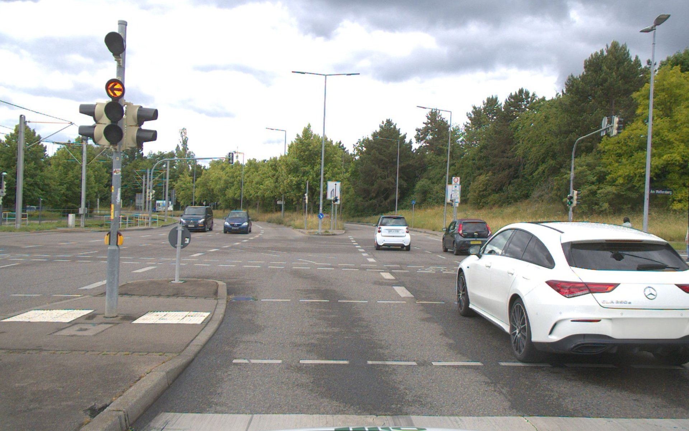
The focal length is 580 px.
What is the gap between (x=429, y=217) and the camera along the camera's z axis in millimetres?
74537

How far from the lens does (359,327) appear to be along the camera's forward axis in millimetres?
7756

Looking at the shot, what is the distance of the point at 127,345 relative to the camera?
6.51 metres

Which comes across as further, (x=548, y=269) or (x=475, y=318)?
(x=475, y=318)

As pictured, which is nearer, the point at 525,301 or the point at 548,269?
the point at 548,269

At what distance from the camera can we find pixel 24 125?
68.9 metres

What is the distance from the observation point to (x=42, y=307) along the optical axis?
876 cm

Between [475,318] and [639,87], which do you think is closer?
[475,318]

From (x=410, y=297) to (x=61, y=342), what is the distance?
5.96 m

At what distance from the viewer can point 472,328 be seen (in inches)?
307

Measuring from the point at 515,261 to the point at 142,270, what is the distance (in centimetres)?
1029

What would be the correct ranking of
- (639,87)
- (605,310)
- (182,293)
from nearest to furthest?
1. (605,310)
2. (182,293)
3. (639,87)

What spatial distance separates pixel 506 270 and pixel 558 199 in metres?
50.5

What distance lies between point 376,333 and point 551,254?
8.73ft

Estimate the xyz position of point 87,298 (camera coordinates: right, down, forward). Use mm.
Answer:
(-4426, 1380, 9742)

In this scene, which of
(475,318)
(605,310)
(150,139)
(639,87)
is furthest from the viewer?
(639,87)

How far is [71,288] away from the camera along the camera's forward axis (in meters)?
11.1

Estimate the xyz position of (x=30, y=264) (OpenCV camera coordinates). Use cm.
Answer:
(-869, 137, 1575)

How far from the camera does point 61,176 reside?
7544 cm

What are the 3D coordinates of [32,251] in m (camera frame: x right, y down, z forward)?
(-11.84, 1.39, 21.58)

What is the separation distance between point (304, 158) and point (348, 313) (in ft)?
177

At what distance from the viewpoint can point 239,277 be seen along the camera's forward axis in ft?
43.1

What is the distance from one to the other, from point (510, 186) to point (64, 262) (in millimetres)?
58661
